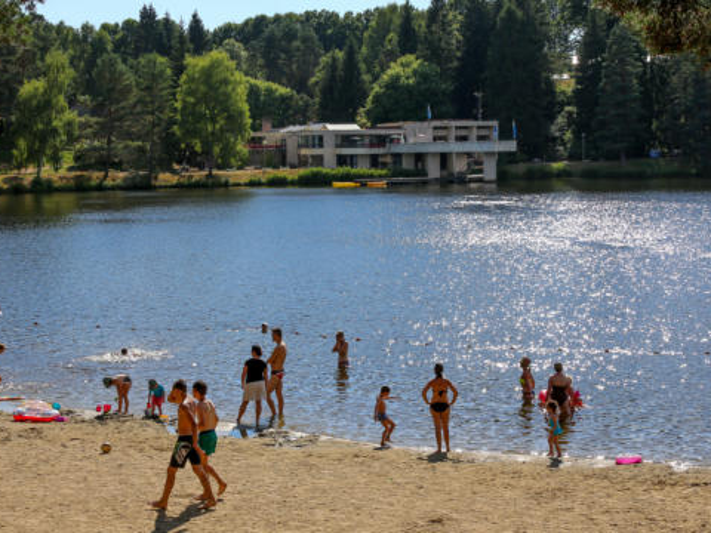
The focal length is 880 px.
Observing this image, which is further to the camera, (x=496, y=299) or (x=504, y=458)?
(x=496, y=299)

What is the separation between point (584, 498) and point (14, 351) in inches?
870

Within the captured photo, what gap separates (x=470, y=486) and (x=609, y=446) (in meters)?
5.27

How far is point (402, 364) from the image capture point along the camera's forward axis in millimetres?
28645

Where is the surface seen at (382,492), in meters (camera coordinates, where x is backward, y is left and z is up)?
(-15.69, -0.49, -4.03)

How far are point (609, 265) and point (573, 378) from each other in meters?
25.9

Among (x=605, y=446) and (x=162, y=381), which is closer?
(x=605, y=446)

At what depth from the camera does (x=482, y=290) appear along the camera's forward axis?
43.2 metres

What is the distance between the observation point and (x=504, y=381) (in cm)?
2621

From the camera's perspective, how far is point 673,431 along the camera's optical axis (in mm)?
21185

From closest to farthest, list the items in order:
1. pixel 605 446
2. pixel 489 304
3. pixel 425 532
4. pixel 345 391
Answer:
pixel 425 532 < pixel 605 446 < pixel 345 391 < pixel 489 304

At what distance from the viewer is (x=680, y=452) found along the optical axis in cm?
1962

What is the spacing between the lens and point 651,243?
60.7 meters

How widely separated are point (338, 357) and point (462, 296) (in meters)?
14.2

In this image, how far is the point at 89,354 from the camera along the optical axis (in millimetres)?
29926

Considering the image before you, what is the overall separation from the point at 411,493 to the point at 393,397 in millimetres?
8986

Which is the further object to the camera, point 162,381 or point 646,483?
point 162,381

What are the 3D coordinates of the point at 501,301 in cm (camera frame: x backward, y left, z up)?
(-4018, -665, -159)

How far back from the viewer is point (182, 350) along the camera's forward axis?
3062 centimetres

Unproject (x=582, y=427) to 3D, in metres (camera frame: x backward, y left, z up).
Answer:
(-21.63, -5.58, -3.94)

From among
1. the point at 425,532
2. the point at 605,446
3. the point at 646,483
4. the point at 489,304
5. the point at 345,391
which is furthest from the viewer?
the point at 489,304

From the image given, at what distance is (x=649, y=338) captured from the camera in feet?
105

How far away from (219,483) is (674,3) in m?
12.0
